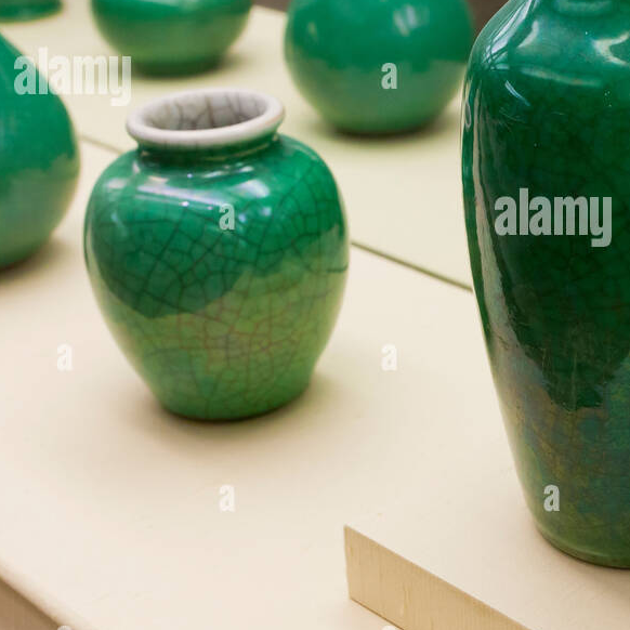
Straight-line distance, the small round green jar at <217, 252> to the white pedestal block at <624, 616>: 19.7 cm.
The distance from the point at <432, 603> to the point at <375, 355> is 19.0 cm.
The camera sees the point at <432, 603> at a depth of 70.4 cm.
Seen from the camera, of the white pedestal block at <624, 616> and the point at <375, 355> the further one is the point at <375, 355>.
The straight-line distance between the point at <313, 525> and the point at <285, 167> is 12.6 cm.
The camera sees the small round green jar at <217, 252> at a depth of 77.9 cm.
